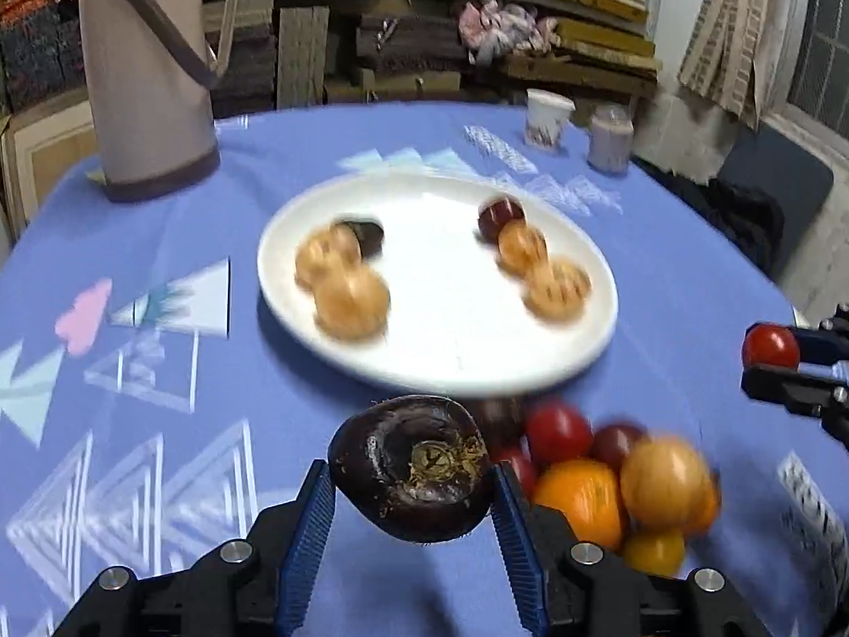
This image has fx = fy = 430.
**Is it true or false that the tall beige thermos lies on the side of the white cup opposite the right?
A. true B. false**
A.

**Would swinging the camera left bring the tall beige thermos closer to the middle of the image?
A. yes B. no**
A.

**If the photo were read like a map with north at the top, which of the white cup or the dark purple fruit located at <412, 478> would be further north?
A. the white cup B. the dark purple fruit**
A.

**With a depth crop keeping only points closer than some threshold, which of the dark purple fruit located at <412, 478> or the white cup could be kept while the other is removed?
A. the dark purple fruit B. the white cup**
A.

**For an observer way out past the white cup and the tall beige thermos, facing the camera, which would be the background object, the white cup or the tall beige thermos?
A. the white cup B. the tall beige thermos**
B.

